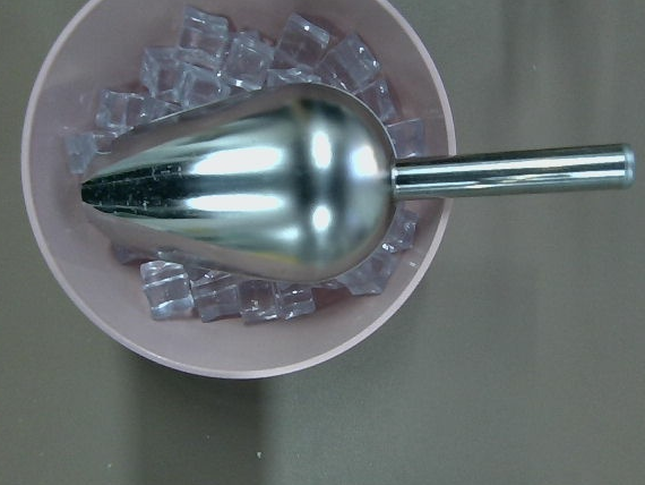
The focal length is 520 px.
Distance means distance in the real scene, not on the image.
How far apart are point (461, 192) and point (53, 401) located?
29.6 cm

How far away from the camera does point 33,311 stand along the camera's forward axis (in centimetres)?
34.6

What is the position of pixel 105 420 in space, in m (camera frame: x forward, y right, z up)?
(0.349, -0.143, -0.117)

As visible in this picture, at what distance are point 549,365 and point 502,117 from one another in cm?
16.3

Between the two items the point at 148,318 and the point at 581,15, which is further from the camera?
the point at 581,15

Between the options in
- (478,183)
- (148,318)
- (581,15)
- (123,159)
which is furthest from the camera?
(581,15)

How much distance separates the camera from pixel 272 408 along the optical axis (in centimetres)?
34.6

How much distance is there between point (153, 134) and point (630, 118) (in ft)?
0.95

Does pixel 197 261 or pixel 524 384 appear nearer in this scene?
pixel 197 261

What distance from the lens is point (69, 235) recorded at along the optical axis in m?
0.26

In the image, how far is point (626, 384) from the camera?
0.34m

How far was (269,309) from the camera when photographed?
29.2 cm

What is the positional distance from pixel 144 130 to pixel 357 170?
11.1cm

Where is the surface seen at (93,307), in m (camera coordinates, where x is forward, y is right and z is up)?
(0.248, -0.108, -0.031)

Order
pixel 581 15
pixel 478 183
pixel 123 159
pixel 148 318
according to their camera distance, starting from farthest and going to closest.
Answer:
pixel 581 15 > pixel 148 318 > pixel 123 159 > pixel 478 183

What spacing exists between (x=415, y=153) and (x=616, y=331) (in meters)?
0.19

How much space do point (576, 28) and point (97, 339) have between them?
0.37 meters

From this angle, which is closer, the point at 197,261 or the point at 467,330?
the point at 197,261

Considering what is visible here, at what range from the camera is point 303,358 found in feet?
0.81

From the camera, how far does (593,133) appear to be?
0.33 metres

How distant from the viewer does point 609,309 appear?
33.7cm

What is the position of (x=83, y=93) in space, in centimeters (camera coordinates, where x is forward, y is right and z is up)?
(26.3, -12.0, 7.5)

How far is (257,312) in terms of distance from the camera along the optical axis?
0.960 ft
